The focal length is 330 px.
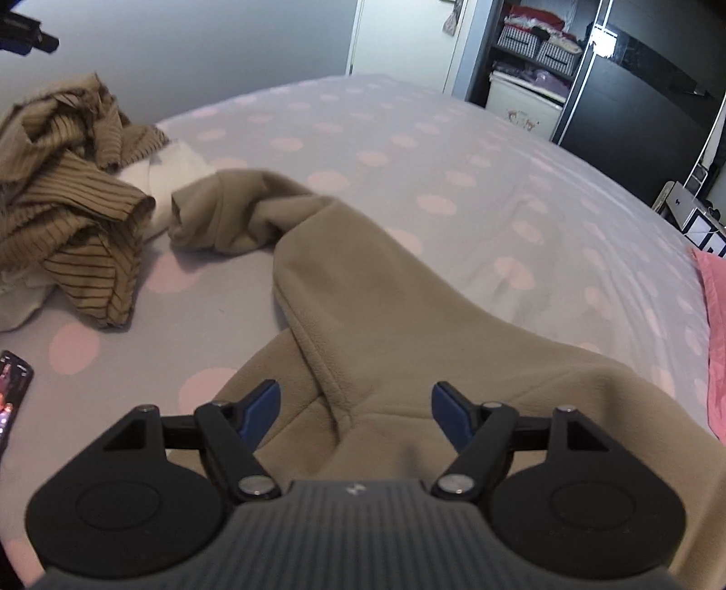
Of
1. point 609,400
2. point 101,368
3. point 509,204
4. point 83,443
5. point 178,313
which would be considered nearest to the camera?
point 609,400

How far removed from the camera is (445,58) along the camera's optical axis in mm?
1814

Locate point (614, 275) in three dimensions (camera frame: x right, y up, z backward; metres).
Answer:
(0.517, 0.061, -0.537)

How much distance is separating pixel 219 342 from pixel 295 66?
218.5cm

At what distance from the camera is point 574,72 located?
1.49 metres

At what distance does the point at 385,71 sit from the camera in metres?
2.10

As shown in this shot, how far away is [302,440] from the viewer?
249mm

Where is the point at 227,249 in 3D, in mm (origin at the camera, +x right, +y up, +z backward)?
(-153, 66, -381)

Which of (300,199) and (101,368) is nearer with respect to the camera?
(101,368)

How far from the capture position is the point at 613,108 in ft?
4.60

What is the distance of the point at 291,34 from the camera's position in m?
1.58

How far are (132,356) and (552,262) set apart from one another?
24.30 inches

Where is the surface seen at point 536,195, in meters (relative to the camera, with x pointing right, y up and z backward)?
(0.416, 0.254, -0.681)

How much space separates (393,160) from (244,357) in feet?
1.69

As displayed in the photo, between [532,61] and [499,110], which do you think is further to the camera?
[499,110]

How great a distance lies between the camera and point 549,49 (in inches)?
59.91

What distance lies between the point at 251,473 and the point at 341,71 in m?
2.76

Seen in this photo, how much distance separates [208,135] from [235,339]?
0.56 meters

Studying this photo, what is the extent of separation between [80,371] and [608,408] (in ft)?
1.51

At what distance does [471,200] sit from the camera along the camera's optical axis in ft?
1.95

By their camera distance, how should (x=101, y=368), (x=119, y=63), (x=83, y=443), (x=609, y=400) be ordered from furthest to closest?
(x=119, y=63), (x=101, y=368), (x=83, y=443), (x=609, y=400)

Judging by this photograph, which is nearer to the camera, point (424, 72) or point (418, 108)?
point (418, 108)

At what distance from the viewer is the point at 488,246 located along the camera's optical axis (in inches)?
19.76
